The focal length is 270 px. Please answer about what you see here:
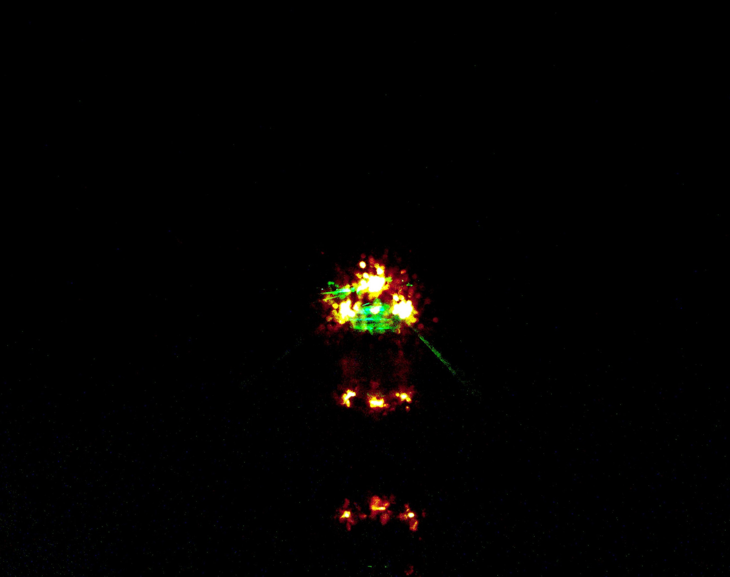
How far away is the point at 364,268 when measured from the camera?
7372 mm

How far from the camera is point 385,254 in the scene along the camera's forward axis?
7388 mm

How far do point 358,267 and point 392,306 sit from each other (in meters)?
1.39

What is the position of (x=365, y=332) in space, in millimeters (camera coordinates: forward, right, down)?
(7354, -124, 1203)

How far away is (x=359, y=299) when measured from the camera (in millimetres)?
7323

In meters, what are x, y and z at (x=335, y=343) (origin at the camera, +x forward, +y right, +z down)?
(7.51, -0.97, 1.53)

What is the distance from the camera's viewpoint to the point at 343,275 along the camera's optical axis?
7.39 m

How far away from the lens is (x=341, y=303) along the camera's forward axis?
742 centimetres

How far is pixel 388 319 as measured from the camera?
23.9 ft

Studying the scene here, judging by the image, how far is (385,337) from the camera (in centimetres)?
737

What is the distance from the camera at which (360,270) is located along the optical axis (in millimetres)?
7389

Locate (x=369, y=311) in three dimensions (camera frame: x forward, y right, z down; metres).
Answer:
(7.35, -0.01, 0.65)

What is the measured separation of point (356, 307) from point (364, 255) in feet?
4.61

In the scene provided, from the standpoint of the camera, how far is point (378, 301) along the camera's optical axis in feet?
24.1
